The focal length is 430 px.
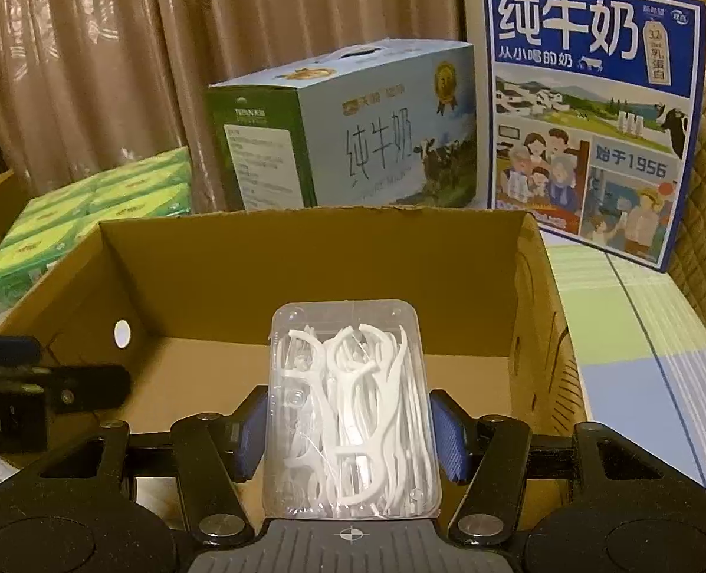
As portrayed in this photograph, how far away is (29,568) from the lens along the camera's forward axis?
0.037 meters

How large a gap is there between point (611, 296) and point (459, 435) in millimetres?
349

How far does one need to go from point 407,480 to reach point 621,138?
0.392 metres

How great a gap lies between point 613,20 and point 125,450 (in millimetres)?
443

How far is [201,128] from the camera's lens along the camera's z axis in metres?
1.232

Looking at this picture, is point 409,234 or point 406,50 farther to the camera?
point 406,50

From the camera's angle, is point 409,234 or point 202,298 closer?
point 409,234

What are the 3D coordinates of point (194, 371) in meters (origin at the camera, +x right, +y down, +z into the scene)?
(-0.135, 0.072, 0.355)

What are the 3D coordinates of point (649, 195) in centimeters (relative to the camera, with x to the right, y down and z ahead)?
(29.0, -9.0, 35.6)

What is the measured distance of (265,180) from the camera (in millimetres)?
369

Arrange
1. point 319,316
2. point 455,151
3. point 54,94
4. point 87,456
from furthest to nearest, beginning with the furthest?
1. point 54,94
2. point 455,151
3. point 319,316
4. point 87,456

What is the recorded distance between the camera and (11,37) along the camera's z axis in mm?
1052

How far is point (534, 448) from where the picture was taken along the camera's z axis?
8.6 cm

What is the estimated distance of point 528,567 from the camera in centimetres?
4.6

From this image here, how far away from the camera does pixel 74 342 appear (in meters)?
0.293

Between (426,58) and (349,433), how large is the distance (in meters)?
0.377

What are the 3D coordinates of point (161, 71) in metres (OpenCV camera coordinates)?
(-0.595, -0.674, 1.168)

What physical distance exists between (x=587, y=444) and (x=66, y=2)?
169.9 centimetres

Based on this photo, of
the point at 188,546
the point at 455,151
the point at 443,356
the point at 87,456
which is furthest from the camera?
the point at 455,151

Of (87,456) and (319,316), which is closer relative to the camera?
(87,456)

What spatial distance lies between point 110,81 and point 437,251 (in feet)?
4.629

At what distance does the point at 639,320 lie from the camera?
33.9 cm

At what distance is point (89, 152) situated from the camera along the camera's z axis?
1.351 metres
